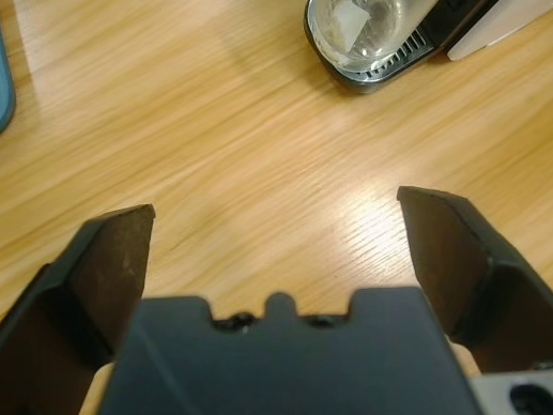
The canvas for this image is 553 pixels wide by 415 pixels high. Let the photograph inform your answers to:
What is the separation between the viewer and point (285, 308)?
0.058 m

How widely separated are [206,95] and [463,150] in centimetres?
20.9

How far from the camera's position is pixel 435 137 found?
0.262 metres

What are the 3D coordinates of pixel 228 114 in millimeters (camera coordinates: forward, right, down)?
(247, -37, -70)

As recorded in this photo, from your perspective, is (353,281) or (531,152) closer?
(353,281)

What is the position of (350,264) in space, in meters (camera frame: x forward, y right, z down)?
(0.241, 0.056, 0.044)

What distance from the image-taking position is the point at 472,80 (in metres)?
0.272

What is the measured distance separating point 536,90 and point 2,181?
0.428 metres

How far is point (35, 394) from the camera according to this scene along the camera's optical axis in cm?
6.5

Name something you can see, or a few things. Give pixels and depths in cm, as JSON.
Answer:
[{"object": "coffee", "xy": [359, 30], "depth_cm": 19.5}]

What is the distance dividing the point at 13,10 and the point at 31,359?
0.960ft

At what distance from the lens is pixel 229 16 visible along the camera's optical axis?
258mm

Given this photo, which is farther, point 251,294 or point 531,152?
point 531,152

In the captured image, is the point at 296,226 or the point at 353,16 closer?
the point at 353,16

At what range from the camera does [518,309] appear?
7.3cm

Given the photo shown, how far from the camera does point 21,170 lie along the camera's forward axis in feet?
0.740

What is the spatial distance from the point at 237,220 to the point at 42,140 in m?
0.153

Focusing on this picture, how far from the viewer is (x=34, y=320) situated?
68 mm
